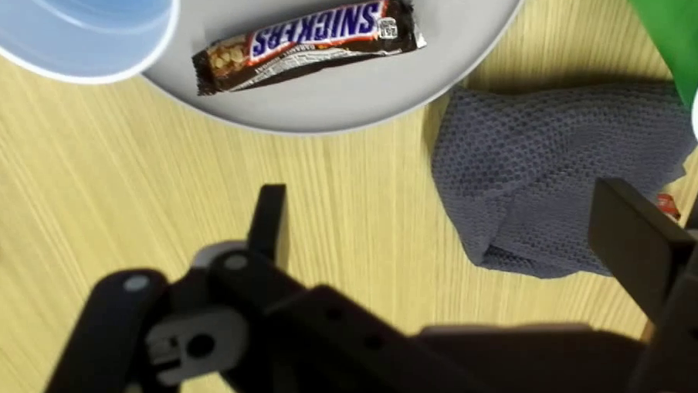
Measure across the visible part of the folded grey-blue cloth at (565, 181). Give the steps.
Actual span: about 17.6 cm
Opposite edges: (436, 187), (682, 176)
Span in the image = sqrt((682 - 436)^2 + (187 - 176)^2) = 246 px
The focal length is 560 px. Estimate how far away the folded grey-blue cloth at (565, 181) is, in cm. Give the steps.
Distance from the camera = focal length * actual span / span in the image = 560 * 17.6 / 246 = 40.1 cm
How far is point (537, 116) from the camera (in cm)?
33.2
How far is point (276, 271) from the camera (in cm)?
10.8
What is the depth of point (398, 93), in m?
0.366
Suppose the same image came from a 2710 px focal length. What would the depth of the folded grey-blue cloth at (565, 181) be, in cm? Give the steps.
Distance from the camera = focal length * actual span / span in the image = 2710 * 17.6 / 246 = 193.9 cm
